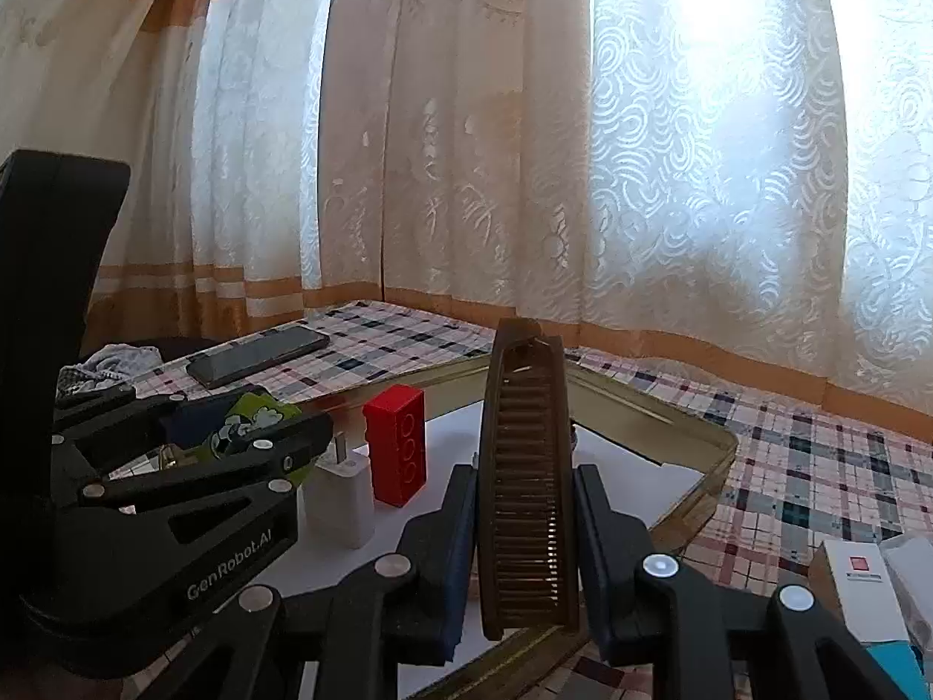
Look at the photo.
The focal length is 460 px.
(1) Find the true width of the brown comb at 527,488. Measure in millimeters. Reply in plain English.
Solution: To grasp the brown comb at 527,488, the gripper must open about 24mm.
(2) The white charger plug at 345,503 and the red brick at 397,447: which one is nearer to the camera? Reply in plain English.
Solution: Comparing the white charger plug at 345,503 with the red brick at 397,447, the nearer to the camera is the white charger plug.
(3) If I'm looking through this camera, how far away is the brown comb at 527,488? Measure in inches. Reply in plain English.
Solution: The z-distance from the camera to the brown comb at 527,488 is 4in.
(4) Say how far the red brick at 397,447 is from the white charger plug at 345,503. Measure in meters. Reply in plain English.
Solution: As the crow flies, the red brick at 397,447 to the white charger plug at 345,503 is 0.05m.
